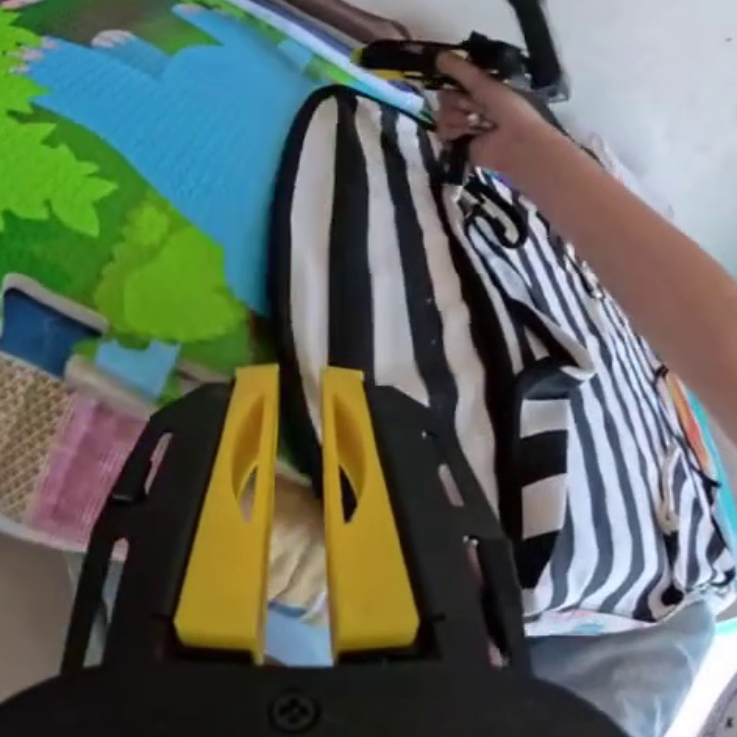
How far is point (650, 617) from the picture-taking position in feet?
1.521

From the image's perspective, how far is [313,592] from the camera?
0.266 metres

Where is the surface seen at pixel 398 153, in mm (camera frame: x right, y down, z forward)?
(45, -274, 528)

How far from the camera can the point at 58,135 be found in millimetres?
209

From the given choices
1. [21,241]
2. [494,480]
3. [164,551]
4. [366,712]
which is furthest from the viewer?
[494,480]

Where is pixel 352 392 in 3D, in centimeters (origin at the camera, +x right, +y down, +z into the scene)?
(-0.4, 0.6, 11.0)

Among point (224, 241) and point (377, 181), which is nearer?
point (224, 241)

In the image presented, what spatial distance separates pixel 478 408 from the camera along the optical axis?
14.04 inches

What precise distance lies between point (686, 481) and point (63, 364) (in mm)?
895

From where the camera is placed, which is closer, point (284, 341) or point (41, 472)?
point (41, 472)

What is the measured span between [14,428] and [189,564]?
0.183m

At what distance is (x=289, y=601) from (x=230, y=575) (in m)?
0.231

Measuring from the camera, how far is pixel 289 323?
258 millimetres

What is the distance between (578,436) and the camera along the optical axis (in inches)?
18.19

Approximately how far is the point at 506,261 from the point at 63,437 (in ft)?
1.821

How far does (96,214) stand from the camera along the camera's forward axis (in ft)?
0.688

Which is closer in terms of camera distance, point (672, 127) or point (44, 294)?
point (44, 294)

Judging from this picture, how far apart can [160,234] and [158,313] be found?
5.6cm

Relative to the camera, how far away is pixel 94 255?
20.0cm

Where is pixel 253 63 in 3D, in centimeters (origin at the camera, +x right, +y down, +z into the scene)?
(-12.9, -37.4, 45.0)

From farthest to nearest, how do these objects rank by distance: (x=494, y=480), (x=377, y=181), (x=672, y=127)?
(x=672, y=127) → (x=377, y=181) → (x=494, y=480)

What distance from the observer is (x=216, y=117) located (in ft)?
1.082
